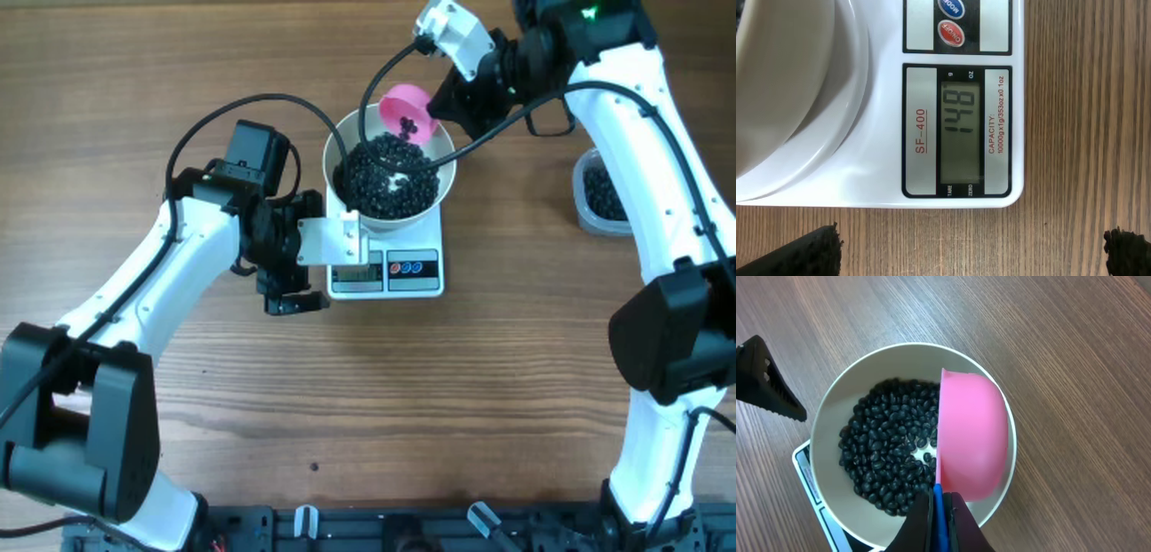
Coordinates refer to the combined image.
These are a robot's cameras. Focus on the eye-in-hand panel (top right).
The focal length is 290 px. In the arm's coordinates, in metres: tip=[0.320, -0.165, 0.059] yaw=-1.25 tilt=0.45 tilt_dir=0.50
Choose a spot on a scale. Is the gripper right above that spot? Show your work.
Scale: pixel (888, 114)
Going straight down, the gripper lands at: (988, 205)
Gap right in the picture ≈ -0.051 m
Gap up in the picture ≈ 0.046 m
Picture right, in the arm's axes = (cos(yaw), sin(yaw)) = (cos(-1.25), sin(-1.25)) = (0.315, -0.949)
Picture up, in the arm's axes = (-sin(yaw), cos(yaw)) = (0.949, 0.315)
Move = gap right · picture right + gap up · picture up = -0.051 · (0.315, -0.949) + 0.046 · (0.949, 0.315) = (0.028, 0.063) m
Goal = tip + move = (0.320, -0.165) + (0.028, 0.063) = (0.348, -0.102) m
Distance to move = √(0.028² + 0.063²) = 0.069 m
Lined up (within 0.02 m)? 0.069 ≥ 0.02, so no
